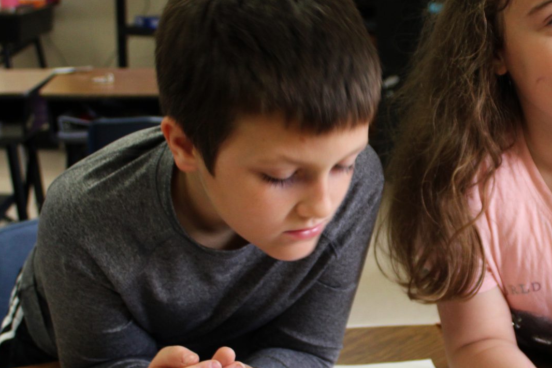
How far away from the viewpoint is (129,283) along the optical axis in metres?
1.05

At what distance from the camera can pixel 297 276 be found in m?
1.10

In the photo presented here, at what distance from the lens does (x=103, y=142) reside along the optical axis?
8.67 feet

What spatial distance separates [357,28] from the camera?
0.92 m

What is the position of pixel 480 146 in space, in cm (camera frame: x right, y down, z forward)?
(24, -5, 121)

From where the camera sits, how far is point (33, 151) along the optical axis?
3813mm

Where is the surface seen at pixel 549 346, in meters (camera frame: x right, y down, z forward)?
(0.33, 0.20, 1.21)

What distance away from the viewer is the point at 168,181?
105 cm

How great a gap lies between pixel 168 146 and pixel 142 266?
12 centimetres

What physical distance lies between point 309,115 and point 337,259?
28 cm

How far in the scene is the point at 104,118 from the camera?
10.7ft

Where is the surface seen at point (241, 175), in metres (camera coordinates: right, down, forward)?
(-0.03, -0.01, 0.89)

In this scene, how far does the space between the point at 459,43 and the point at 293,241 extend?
1.39 ft

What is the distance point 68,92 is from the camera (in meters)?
3.15

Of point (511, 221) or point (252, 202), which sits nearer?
point (252, 202)

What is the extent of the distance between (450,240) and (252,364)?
0.87 ft

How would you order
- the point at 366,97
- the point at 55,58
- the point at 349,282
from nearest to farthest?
the point at 366,97
the point at 349,282
the point at 55,58

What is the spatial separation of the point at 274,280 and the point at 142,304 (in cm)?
14

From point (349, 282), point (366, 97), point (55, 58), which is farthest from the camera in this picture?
point (55, 58)

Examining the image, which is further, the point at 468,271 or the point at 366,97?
the point at 468,271

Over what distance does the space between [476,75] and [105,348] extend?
0.53 meters

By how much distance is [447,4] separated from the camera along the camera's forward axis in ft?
4.18

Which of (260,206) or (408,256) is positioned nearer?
(260,206)
